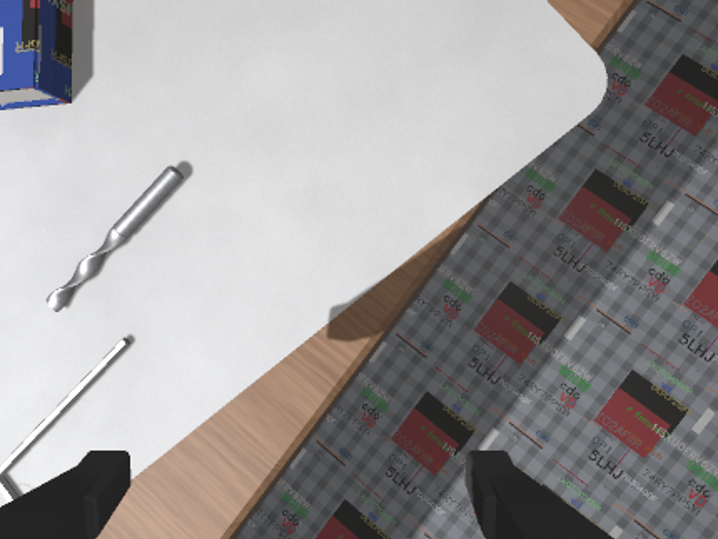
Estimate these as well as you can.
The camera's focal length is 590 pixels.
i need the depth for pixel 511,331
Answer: 81.9 centimetres.
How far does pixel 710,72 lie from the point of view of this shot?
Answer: 78.3 centimetres.
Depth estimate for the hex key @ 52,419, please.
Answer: 19.2 centimetres.
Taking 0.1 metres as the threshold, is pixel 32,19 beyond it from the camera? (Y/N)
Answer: Y.
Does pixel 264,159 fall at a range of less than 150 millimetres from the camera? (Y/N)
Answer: N.
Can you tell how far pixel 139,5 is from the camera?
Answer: 19.5 centimetres.
